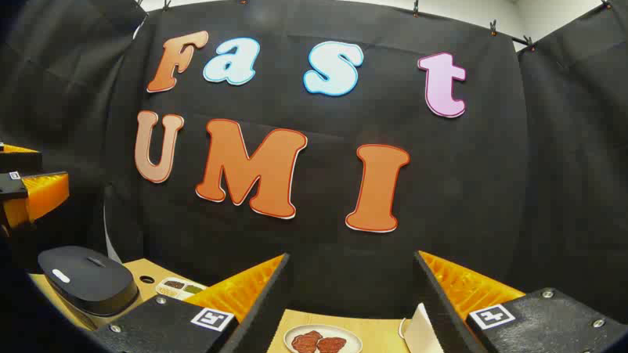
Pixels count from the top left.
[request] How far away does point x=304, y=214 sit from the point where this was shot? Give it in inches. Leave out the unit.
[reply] 29.7
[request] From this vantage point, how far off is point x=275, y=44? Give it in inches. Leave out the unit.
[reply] 31.1
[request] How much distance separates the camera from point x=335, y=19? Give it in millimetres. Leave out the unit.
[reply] 778
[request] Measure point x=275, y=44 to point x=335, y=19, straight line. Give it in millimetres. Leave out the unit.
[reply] 258
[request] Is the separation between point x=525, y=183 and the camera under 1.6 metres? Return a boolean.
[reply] true
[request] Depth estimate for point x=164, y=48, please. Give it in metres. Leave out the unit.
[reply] 0.848
